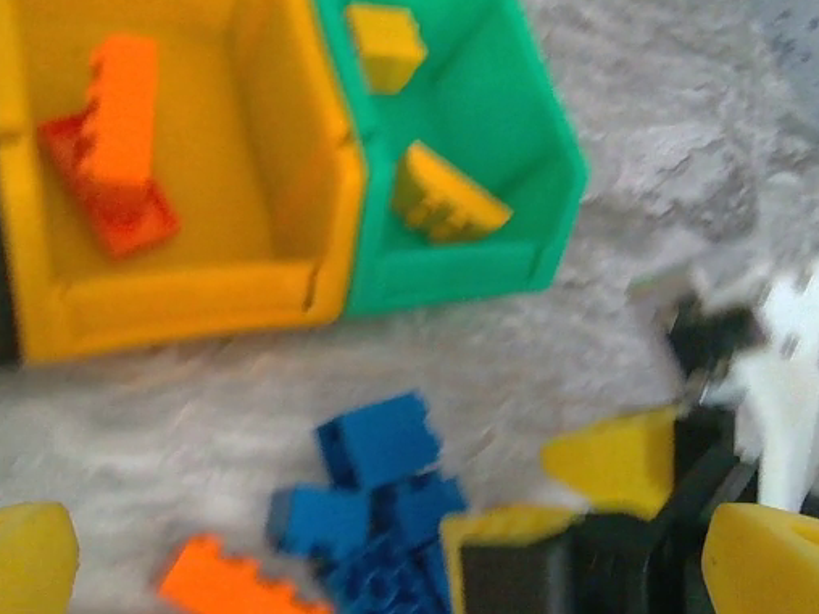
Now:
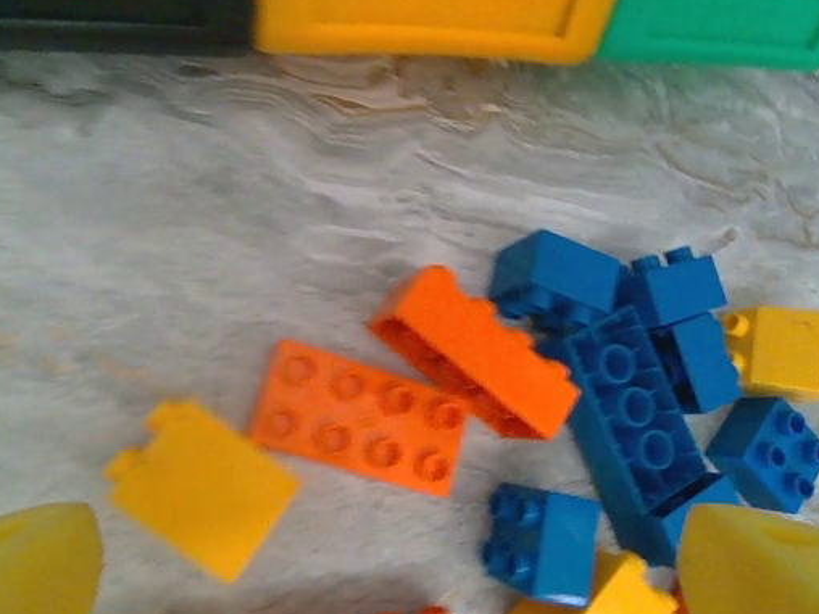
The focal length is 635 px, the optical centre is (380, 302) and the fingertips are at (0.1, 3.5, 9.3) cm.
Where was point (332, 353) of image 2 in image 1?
out of view
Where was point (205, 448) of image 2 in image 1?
out of view
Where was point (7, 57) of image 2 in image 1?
out of view
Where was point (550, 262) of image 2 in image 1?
[306, 512]
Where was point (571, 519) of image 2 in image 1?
out of view
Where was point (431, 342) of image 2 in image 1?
[197, 610]
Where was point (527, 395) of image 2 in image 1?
out of view
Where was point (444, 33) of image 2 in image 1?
[199, 324]
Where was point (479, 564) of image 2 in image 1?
out of view
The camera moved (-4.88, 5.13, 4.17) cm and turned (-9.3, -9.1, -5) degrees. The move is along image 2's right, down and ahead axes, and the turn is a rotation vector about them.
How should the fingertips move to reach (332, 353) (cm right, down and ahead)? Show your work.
Match in image 1: out of view, so can't triangulate
Depth ~ 18.9 cm
Right of the camera = (x - centre x) * depth / focal length = (332 - 380) * 18.9 / 635 = -1.4 cm
Down from the camera = (y - centre y) * depth / focal length = (353 - 302) * 18.9 / 635 = 1.5 cm
Offset = (right, down, depth) - fingertips = (-1.4, 1.5, 18.9) - (0.1, 3.5, 9.3) = (-1.5, -2.0, 9.6) cm
Between the fingers? no
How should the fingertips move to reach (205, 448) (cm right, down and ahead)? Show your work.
Match in image 1: out of view, so can't triangulate
Depth ~ 16.2 cm
Right of the camera = (x - centre x) * depth / focal length = (205 - 380) * 16.2 / 635 = -4.5 cm
Down from the camera = (y - centre y) * depth / focal length = (448 - 302) * 16.2 / 635 = 3.7 cm
Offset = (right, down, depth) - fingertips = (-4.5, 3.7, 16.2) - (0.1, 3.5, 9.3) = (-4.6, 0.2, 6.9) cm
Between the fingers? no
